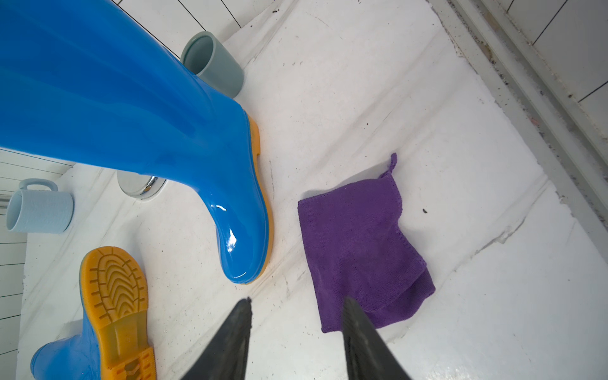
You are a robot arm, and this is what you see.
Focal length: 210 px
Which way, and how far, should the hand shift sideways to be centered on the grey cup at [220, 70]? Reply in plain English. -> Close to 120 millimeters to the left.
In the gripper's frame, where vertically is the grey cup at [220, 70] compared with the gripper's line of pointing? Reply in plain English. -> Move 94 millimeters up.
What is the projected distance from the fingertips to the grey cup at [220, 70] along the approach direction? Reply in plain English. -> Roughly 308 millimeters ahead of the tips.
For the boot at [110, 352], what's the left/right correction for the gripper? Reply in plain English. -> Roughly 272 millimeters to the left.
